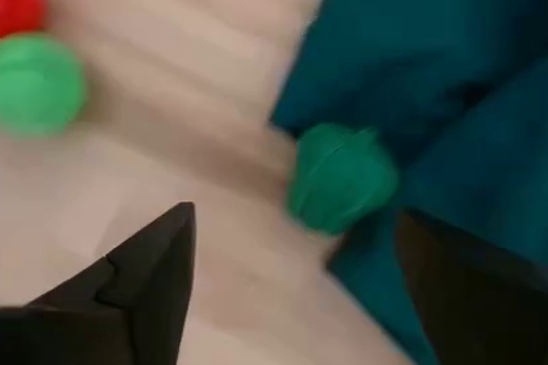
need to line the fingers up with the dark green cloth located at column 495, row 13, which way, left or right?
right

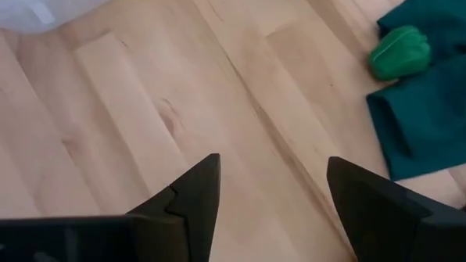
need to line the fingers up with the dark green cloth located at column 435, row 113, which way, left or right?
right

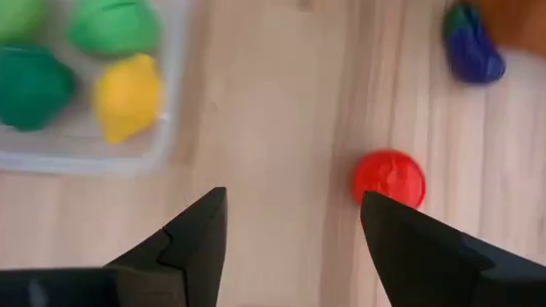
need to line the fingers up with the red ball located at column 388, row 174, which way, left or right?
right

